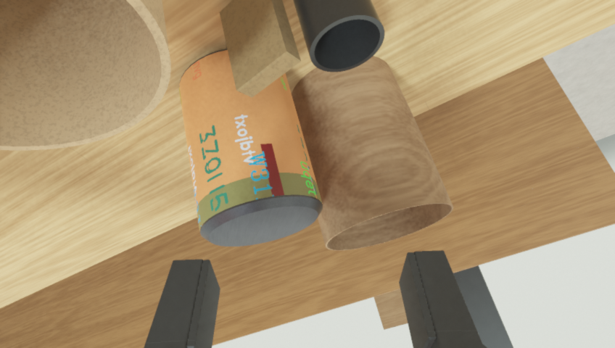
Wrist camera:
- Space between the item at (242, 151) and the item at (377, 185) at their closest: 0.9 cm
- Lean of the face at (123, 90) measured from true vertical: 0 degrees
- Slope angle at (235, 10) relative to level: 90 degrees
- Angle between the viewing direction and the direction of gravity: 67 degrees
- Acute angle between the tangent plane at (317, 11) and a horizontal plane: 89 degrees
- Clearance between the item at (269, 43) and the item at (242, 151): 1.8 cm
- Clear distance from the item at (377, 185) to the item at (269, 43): 7.4 cm
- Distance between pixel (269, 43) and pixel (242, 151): 5.8 cm
